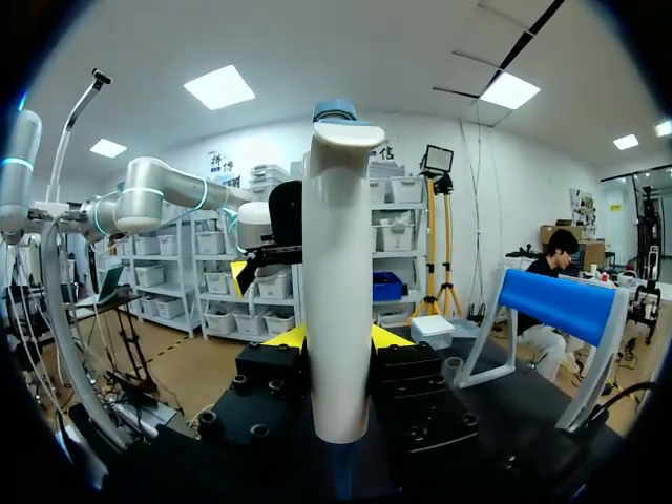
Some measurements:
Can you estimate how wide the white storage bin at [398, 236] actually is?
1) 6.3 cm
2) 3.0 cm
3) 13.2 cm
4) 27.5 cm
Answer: 4
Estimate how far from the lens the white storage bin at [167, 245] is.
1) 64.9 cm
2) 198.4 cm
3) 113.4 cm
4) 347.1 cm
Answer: 2
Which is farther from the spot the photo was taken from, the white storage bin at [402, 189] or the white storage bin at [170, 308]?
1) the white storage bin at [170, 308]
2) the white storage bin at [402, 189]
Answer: 1
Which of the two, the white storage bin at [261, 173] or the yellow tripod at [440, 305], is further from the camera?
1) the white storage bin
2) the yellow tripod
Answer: 2
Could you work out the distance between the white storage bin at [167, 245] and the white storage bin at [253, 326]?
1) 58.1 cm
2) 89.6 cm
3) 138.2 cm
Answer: 3
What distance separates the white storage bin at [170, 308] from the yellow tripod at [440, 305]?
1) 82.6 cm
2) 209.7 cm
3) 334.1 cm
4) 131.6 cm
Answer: 3
